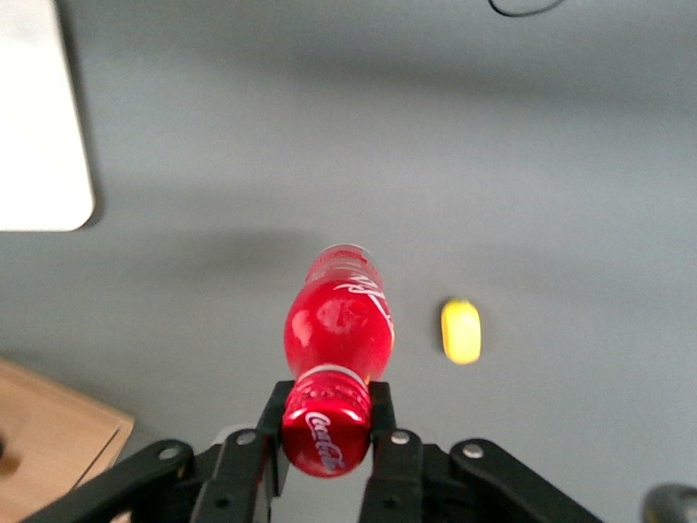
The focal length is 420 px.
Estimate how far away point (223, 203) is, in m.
0.50
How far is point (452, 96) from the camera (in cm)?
46.4
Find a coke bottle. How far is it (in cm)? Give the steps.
Pixel: (340, 332)
Edge pixels: (288, 359), (387, 361)
Span in the image = √((387 - 288)² + (361 - 359)²) = 99 px
Physical span ≈ 3.9 cm
Distance = focal length × physical span / span in the image = 420 × 3.9 / 99 = 16.5 cm
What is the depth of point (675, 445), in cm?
64.4
